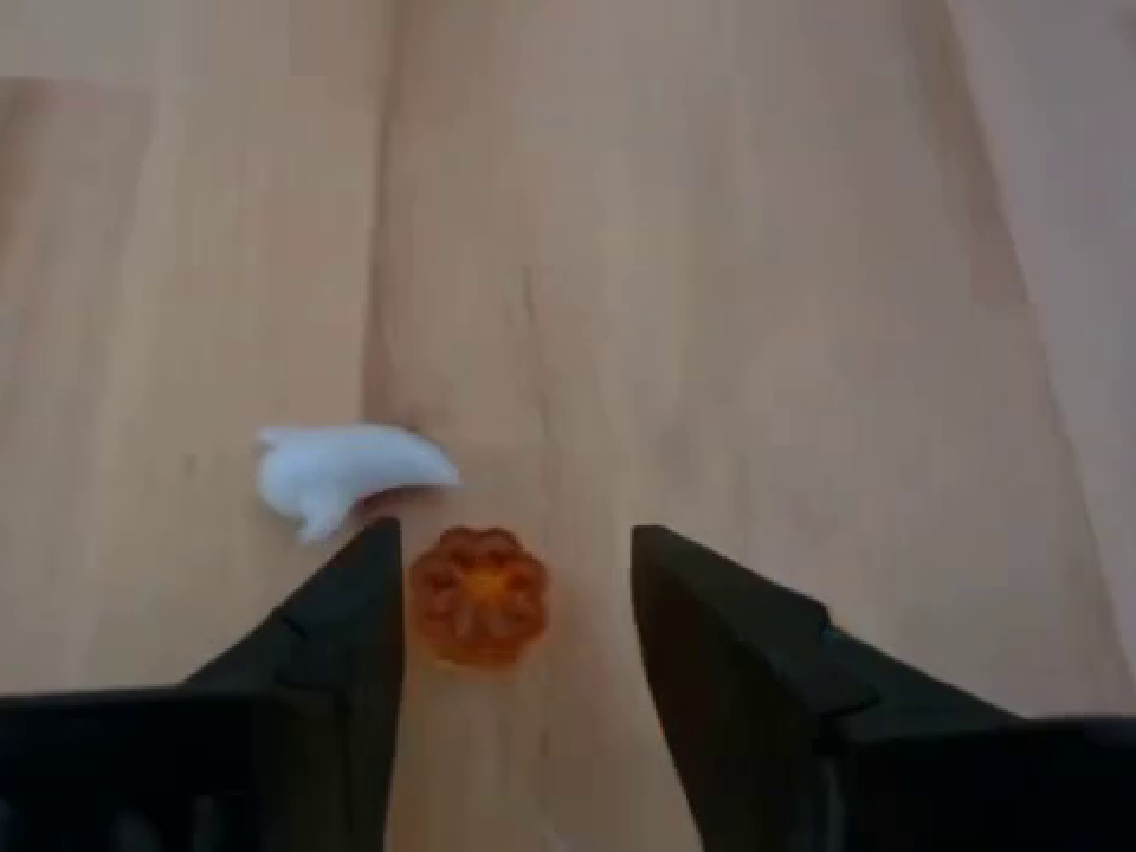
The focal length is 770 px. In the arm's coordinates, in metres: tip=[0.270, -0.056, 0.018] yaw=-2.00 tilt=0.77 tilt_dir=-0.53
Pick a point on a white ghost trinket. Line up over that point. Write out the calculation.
White ghost trinket: pixel (341, 474)
Going straight down, the gripper lands at: (534, 595)
Offset right in the picture ≈ -0.032 m
Offset up in the picture ≈ 0.019 m
Picture right, in the arm's axes = (cos(yaw), sin(yaw)) = (cos(-2.00), sin(-2.00)) = (-0.416, -0.909)
Picture up, in the arm's axes = (-sin(yaw), cos(yaw)) = (0.909, -0.416)
Move = offset right × picture right + offset up × picture up = -0.032 × (-0.416, -0.909) + 0.019 × (0.909, -0.416) = (0.031, 0.021) m
Goal = tip + move = (0.270, -0.056) + (0.031, 0.021) = (0.301, -0.035) m
Length of the move = √(0.031² + 0.021²) = 0.037 m
Lined up before the move (within 0.02 m)? 0.037 ≥ 0.02, so no
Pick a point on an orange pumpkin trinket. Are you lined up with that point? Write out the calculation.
Orange pumpkin trinket: pixel (479, 599)
Going straight down, the gripper lands at: (534, 595)
Offset right in the picture ≈ -0.009 m
Offset up in the picture ≈ -0.001 m
Picture right, in the arm's axes = (cos(yaw), sin(yaw)) = (cos(-2.00), sin(-2.00)) = (-0.416, -0.909)
Picture up, in the arm's axes = (-sin(yaw), cos(yaw)) = (0.909, -0.416)
Move = offset right × picture right + offset up × picture up = -0.009 × (-0.416, -0.909) + (-0.001) × (0.909, -0.416) = (0.003, 0.009) m
Goal = tip + move = (0.270, -0.056) + (0.003, 0.009) = (0.273, -0.047) m
Length of the move = √(0.003² + 0.009²) = 0.009 m
Lined up (within 0.02 m)? 0.009 < 0.02, so yes
